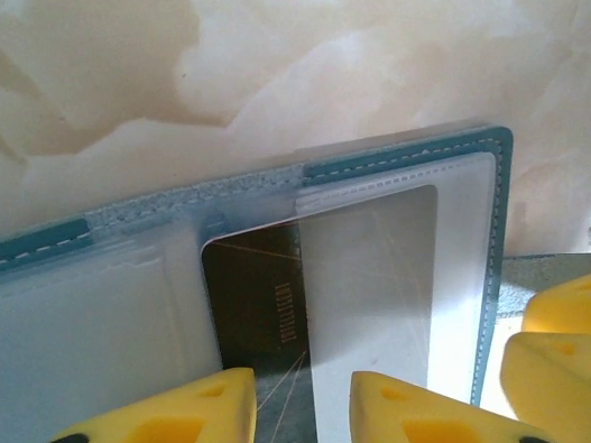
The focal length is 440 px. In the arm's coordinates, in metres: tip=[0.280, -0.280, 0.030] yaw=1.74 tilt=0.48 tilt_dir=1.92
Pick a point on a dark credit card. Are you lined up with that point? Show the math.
Dark credit card: at (251, 294)
Going straight down, the gripper lands at: (284, 365)
Gap right in the image: about -0.007 m
Gap up in the image: about 0.019 m
Image right, in the arm's axes = (cos(yaw), sin(yaw)) = (cos(1.74), sin(1.74)) = (-0.168, 0.986)
Image up, in the arm's axes = (-sin(yaw), cos(yaw)) = (-0.986, -0.168)
Move = gap right * image right + gap up * image up = -0.007 * (-0.168, 0.986) + 0.019 * (-0.986, -0.168) = (-0.018, -0.010) m
Target = tip + move = (0.280, -0.280) + (-0.018, -0.010) = (0.262, -0.290) m
Length of the move = sqrt((-0.018)^2 + (-0.010)^2) = 0.021 m
Lined up (within 0.02 m)? 0.021 >= 0.02, so no
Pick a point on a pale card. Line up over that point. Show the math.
Pale card: at (369, 283)
Going straight down, the gripper lands at: (284, 365)
Gap right in the image: about 0.024 m
Gap up in the image: about 0.015 m
Image right, in the arm's axes = (cos(yaw), sin(yaw)) = (cos(1.74), sin(1.74)) = (-0.168, 0.986)
Image up, in the arm's axes = (-sin(yaw), cos(yaw)) = (-0.986, -0.168)
Move = gap right * image right + gap up * image up = 0.024 * (-0.168, 0.986) + 0.015 * (-0.986, -0.168) = (-0.019, 0.021) m
Target = tip + move = (0.280, -0.280) + (-0.019, 0.021) = (0.261, -0.259) m
Length of the move = sqrt((-0.019)^2 + 0.021^2) = 0.028 m
Lined up before the move (within 0.02 m)? 0.028 >= 0.02, so no
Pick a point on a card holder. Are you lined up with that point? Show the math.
Card holder: at (397, 159)
Going straight down, the gripper lands at: (284, 365)
Gap right in the image: about 0.031 m
Gap up in the image: about 0.044 m
Image right, in the arm's axes = (cos(yaw), sin(yaw)) = (cos(1.74), sin(1.74)) = (-0.168, 0.986)
Image up, in the arm's axes = (-sin(yaw), cos(yaw)) = (-0.986, -0.168)
Move = gap right * image right + gap up * image up = 0.031 * (-0.168, 0.986) + 0.044 * (-0.986, -0.168) = (-0.049, 0.023) m
Target = tip + move = (0.280, -0.280) + (-0.049, 0.023) = (0.231, -0.257) m
Length of the move = sqrt((-0.049)^2 + 0.023^2) = 0.054 m
Lined up (within 0.02 m)? 0.054 >= 0.02, so no
